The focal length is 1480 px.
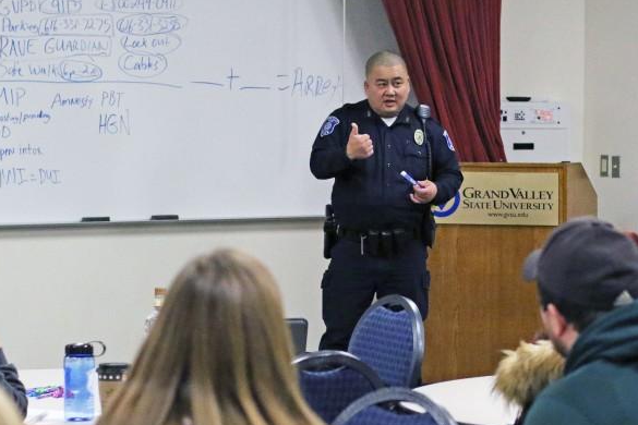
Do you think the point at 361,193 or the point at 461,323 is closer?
the point at 361,193

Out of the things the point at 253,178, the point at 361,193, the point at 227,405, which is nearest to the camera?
the point at 227,405

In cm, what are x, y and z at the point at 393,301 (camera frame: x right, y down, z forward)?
(25, 30, 494)

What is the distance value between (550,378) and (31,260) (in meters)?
4.35

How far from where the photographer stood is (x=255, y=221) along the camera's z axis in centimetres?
766

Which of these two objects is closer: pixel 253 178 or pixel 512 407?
pixel 512 407

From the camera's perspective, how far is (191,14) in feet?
24.4

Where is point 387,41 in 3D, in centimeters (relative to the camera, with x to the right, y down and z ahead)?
(37, -92, 796)

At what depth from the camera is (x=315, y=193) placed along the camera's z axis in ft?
25.6

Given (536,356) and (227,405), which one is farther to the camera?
(536,356)

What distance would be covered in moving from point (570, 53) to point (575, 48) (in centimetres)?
4

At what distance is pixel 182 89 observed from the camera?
744cm

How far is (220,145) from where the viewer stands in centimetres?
755

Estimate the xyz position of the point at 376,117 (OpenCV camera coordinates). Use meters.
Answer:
(0.26, -0.42, 6.56)

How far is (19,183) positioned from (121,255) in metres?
0.63

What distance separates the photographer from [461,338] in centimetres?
764

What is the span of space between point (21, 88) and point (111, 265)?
97 centimetres

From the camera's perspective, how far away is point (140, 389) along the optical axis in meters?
2.03

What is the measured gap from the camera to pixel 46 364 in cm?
724

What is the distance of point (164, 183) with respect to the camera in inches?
293

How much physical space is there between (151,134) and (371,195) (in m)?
1.46

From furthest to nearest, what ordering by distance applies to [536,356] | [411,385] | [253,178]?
[253,178] → [411,385] → [536,356]

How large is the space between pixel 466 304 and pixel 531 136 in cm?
107
